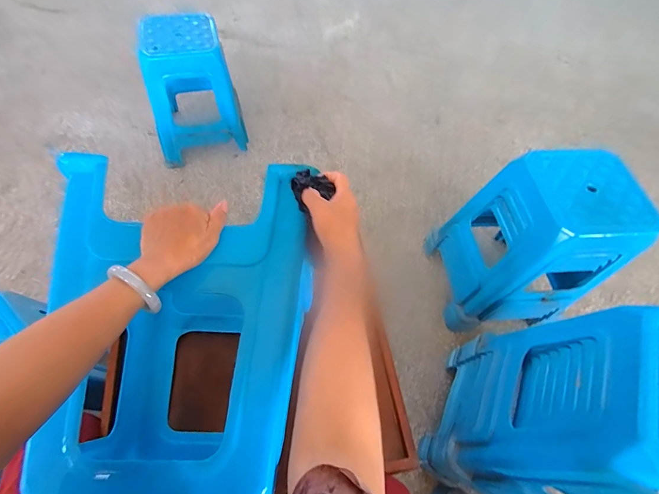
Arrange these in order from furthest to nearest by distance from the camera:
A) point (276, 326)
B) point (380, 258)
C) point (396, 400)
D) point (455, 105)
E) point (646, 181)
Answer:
point (455, 105), point (646, 181), point (380, 258), point (396, 400), point (276, 326)

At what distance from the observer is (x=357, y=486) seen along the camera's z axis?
26.3 centimetres

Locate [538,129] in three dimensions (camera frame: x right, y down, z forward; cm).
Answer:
(113.4, -64.1, 191.5)

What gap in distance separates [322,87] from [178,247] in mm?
1701

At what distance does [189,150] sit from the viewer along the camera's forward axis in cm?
148.6

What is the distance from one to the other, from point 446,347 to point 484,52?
209.9 centimetres

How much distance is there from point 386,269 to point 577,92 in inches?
71.62

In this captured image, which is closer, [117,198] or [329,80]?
[117,198]

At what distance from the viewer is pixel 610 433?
0.500 m

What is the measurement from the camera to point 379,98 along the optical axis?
6.223 feet

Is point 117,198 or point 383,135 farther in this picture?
point 383,135

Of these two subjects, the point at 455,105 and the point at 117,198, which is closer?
the point at 117,198

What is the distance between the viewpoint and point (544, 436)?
612 mm

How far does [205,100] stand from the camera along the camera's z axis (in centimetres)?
172.3

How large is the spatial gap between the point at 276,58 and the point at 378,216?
1.217 meters

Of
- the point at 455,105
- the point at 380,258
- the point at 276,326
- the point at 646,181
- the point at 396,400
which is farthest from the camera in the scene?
the point at 455,105

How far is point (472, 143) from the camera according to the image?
5.884 ft

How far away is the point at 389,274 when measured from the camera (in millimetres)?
1296

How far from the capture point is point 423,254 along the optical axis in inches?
53.74

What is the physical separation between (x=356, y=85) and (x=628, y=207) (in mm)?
1455

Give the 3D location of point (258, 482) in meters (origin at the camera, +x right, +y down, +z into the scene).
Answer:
(-0.082, 0.265, 0.370)

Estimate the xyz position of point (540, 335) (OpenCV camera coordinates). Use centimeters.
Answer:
(45.8, 19.4, 76.0)

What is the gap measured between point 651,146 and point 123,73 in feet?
8.578
